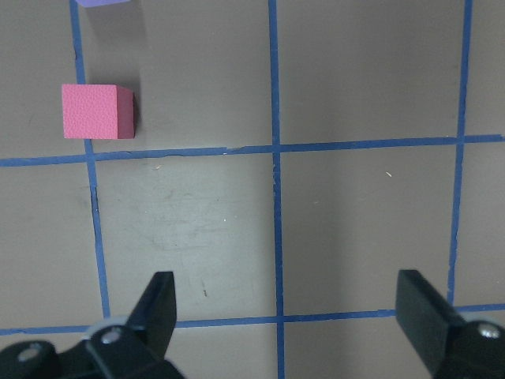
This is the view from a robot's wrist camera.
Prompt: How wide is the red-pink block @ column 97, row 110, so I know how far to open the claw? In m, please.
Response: About 0.076 metres, judging by the image.

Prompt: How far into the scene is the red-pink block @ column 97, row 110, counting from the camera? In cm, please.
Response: Somewhere near 40.6 centimetres.

